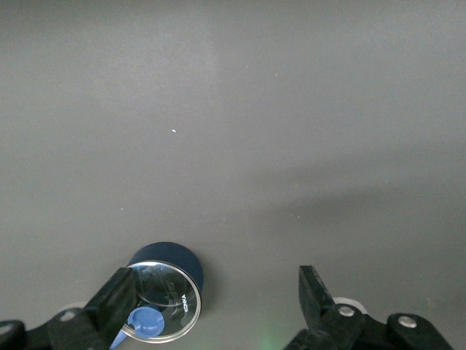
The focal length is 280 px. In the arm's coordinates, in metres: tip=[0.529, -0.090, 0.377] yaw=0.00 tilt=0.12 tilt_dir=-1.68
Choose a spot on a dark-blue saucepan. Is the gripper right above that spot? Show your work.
Dark-blue saucepan: pixel (166, 292)
Where the gripper would land: (232, 169)
Error right in the image: about -0.124 m
Error up in the image: about -0.213 m
Image right, in the arm's axes = (cos(yaw), sin(yaw)) = (cos(0.00), sin(0.00)) = (1.000, 0.000)
Image up, in the arm's axes = (-sin(yaw), cos(yaw)) = (0.000, 1.000)
Move = error right * image right + error up * image up = -0.124 * (1.000, 0.000) + (-0.213) * (0.000, 1.000) = (-0.124, -0.213) m
Target = tip + move = (0.529, -0.090) + (-0.124, -0.213) = (0.405, -0.303) m
Length of the move = sqrt((-0.124)^2 + (-0.213)^2) = 0.246 m
Lined up (within 0.02 m)? 0.246 >= 0.02, so no
